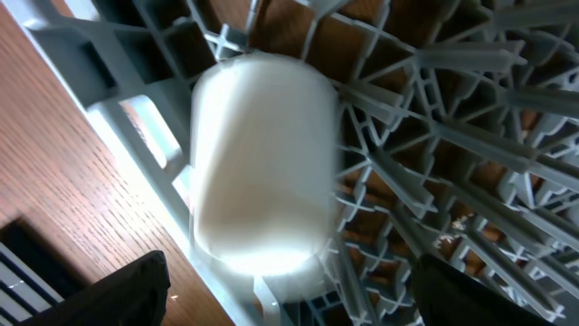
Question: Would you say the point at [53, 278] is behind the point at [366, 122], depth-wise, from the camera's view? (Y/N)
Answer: Y

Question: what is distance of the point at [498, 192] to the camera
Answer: The distance between the lens and the point at [498, 192] is 0.237 metres.

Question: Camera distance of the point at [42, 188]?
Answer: Relative to the camera, the point at [42, 188] sits at a depth of 0.223 metres.

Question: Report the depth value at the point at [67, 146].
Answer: The camera is separated from the point at [67, 146] by 0.214 metres.

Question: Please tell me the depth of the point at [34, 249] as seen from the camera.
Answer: From the viewpoint of this photo, the point at [34, 249] is 0.241 metres away.

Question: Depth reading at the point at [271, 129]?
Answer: The point at [271, 129] lies at roughly 0.119 metres from the camera.

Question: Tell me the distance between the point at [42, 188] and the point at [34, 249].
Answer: The 3D distance between the point at [42, 188] and the point at [34, 249] comes to 0.059 metres.

